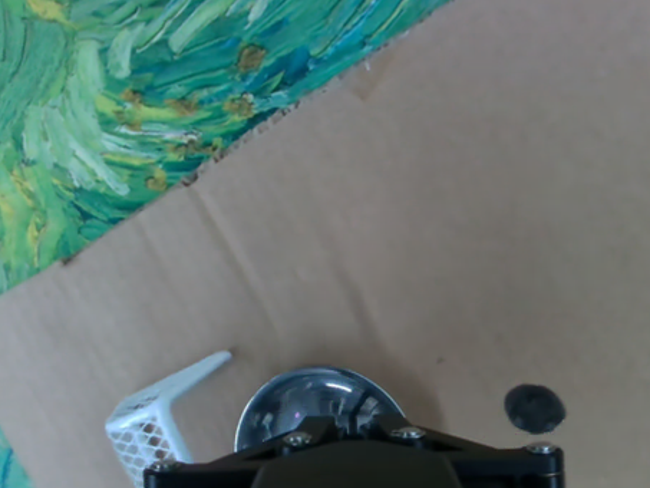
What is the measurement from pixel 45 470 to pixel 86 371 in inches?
2.29

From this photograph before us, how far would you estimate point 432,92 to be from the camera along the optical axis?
0.256m

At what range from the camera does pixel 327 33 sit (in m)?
0.270

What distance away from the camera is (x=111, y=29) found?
29.6 cm

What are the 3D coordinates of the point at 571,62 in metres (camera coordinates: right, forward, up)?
(0.093, 0.241, 0.068)

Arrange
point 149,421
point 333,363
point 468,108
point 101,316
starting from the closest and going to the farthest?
point 149,421
point 468,108
point 333,363
point 101,316

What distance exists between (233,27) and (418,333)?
15.1 cm

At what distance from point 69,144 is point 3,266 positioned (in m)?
0.070

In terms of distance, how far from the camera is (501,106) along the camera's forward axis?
0.249 metres

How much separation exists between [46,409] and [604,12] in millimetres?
299

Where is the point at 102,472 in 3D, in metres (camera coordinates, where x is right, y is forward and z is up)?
(-0.106, 0.314, -0.109)

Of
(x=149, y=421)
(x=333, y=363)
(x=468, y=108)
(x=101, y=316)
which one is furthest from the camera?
(x=101, y=316)

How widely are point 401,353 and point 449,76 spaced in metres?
0.114

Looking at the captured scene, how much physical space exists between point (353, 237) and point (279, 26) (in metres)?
0.094

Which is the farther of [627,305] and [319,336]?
[319,336]

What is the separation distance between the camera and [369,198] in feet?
0.875

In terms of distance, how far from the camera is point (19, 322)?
1.037ft

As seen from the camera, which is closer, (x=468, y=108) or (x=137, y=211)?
(x=468, y=108)

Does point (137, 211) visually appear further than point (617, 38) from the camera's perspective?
Yes

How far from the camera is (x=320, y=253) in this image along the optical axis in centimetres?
27.4

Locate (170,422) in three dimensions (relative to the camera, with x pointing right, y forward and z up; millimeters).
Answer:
(-54, 231, -63)

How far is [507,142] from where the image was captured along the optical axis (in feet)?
0.820

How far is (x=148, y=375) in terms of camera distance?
0.302 metres
